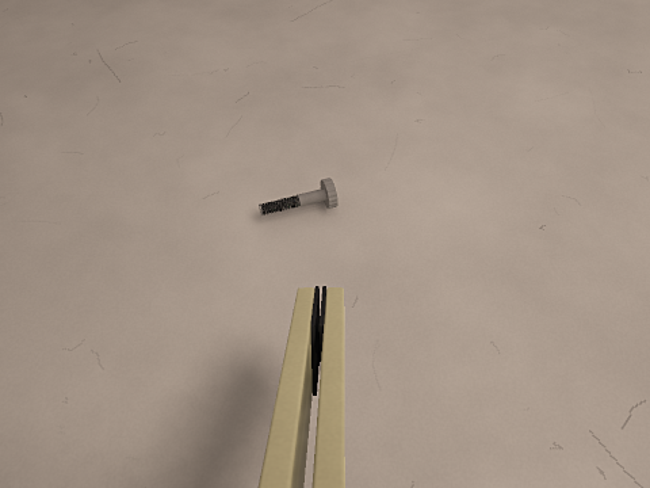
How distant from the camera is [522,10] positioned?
0.31 metres

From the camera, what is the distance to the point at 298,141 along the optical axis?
0.23 m

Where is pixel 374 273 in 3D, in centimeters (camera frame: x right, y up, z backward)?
(1.8, -1.1, -18.3)

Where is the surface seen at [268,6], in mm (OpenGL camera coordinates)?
(-35, 148, -313)

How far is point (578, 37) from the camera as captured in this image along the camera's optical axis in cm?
28.6

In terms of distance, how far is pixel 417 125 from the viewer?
237 millimetres

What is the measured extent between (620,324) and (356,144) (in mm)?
129

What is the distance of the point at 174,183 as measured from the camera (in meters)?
0.21

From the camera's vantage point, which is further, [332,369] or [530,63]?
[530,63]

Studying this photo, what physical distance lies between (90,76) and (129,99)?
3.2cm

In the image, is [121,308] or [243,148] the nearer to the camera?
[121,308]

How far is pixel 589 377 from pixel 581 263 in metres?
0.05

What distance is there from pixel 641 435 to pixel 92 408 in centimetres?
16.3

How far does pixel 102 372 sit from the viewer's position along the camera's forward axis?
16.1 cm

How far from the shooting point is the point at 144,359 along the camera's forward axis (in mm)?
163

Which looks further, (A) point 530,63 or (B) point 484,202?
(A) point 530,63

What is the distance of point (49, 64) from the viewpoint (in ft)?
0.90
